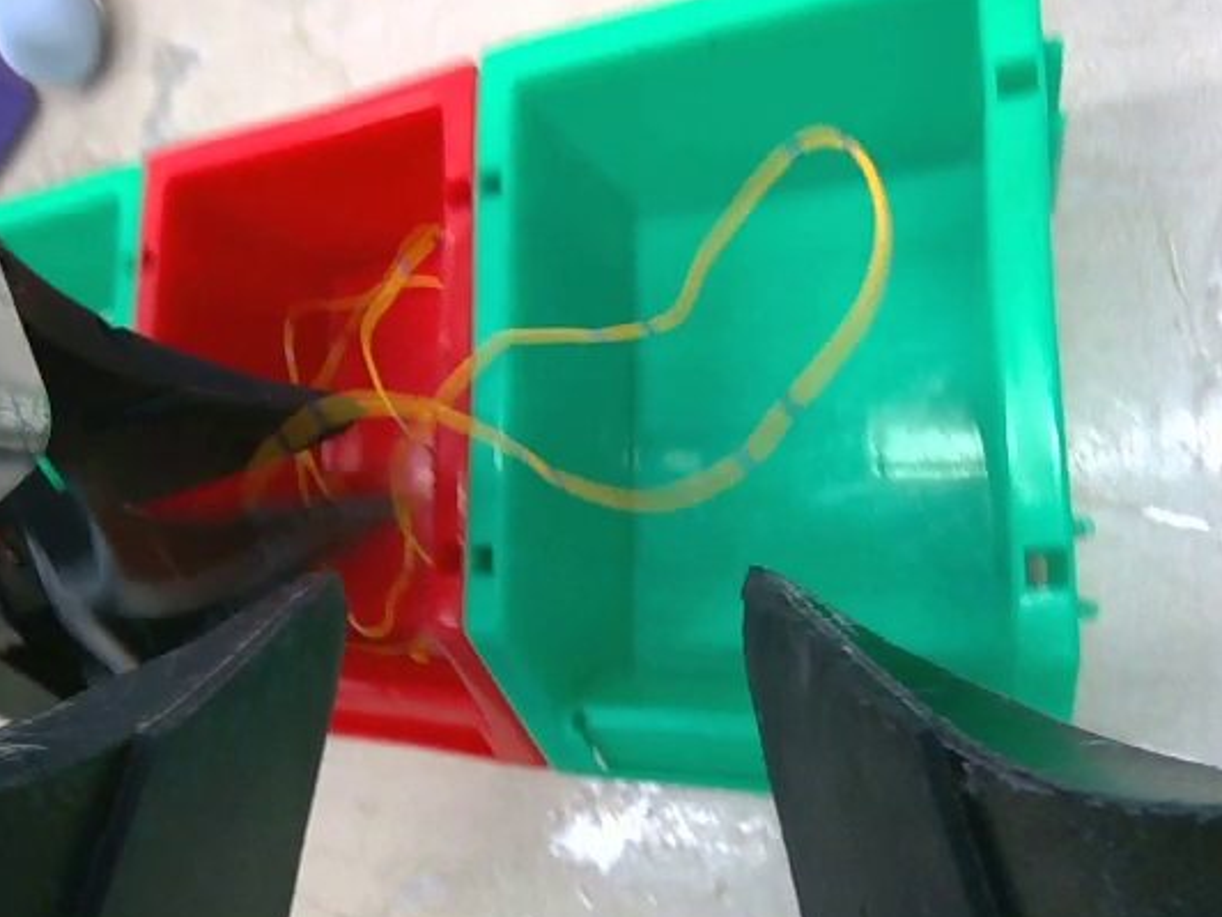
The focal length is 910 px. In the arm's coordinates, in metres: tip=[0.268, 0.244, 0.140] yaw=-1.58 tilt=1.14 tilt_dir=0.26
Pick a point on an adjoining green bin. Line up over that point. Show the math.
Adjoining green bin: at (913, 495)
Going straight down, the gripper lands at: (761, 619)
Gap right in the image ~ 0.042 m
Gap up in the image ~ 0.030 m
Image right, in the arm's axes = (cos(yaw), sin(yaw)) = (cos(-1.58), sin(-1.58)) = (-0.009, -1.000)
Image up, in the arm's axes = (-sin(yaw), cos(yaw)) = (1.000, -0.009)
Move = gap right * image right + gap up * image up = 0.042 * (-0.009, -1.000) + 0.030 * (1.000, -0.009) = (0.030, -0.042) m
New position = tip + move = (0.268, 0.244) + (0.030, -0.042) = (0.298, 0.202) m
Distance to move = sqrt(0.030**2 + (-0.042)**2) = 0.052 m
Lined up before the move (within 0.02 m)? 0.052 >= 0.02, so no
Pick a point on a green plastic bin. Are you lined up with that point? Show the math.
Green plastic bin: at (76, 230)
Going straight down, the gripper lands at: (761, 619)
Gap right in the image ~ -0.201 m
Gap up in the image ~ 0.130 m
Image right, in the arm's axes = (cos(yaw), sin(yaw)) = (cos(-1.58), sin(-1.58)) = (-0.009, -1.000)
Image up, in the arm's axes = (-sin(yaw), cos(yaw)) = (1.000, -0.009)
Move = gap right * image right + gap up * image up = -0.201 * (-0.009, -1.000) + 0.130 * (1.000, -0.009) = (0.132, 0.200) m
New position = tip + move = (0.268, 0.244) + (0.132, 0.200) = (0.400, 0.444) m
Distance to move = sqrt(0.132**2 + 0.200**2) = 0.240 m
Lined up (within 0.02 m)? 0.240 >= 0.02, so no
